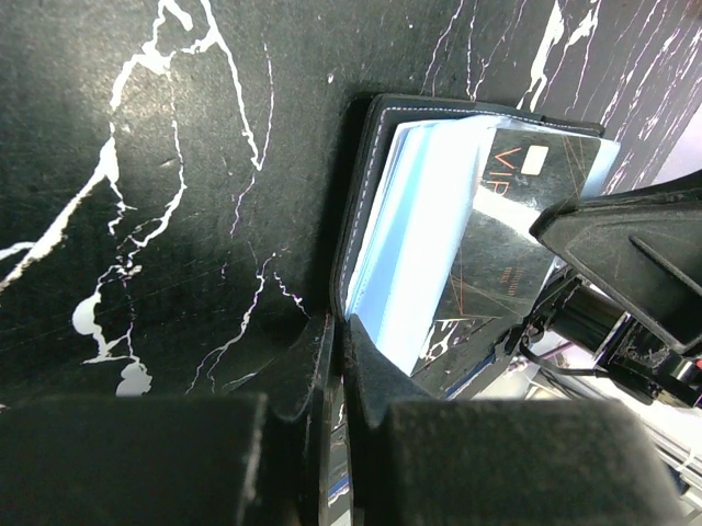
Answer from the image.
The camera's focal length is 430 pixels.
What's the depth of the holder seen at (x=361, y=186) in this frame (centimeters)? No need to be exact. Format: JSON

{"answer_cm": 12}

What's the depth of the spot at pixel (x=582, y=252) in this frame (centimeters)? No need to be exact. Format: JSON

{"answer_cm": 18}

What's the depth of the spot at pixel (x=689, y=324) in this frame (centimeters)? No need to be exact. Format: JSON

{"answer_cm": 18}

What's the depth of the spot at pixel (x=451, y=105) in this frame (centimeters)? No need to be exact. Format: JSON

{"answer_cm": 13}

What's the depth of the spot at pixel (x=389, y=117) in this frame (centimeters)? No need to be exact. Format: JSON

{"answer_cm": 11}

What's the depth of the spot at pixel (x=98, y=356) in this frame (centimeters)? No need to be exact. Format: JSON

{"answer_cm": 9}

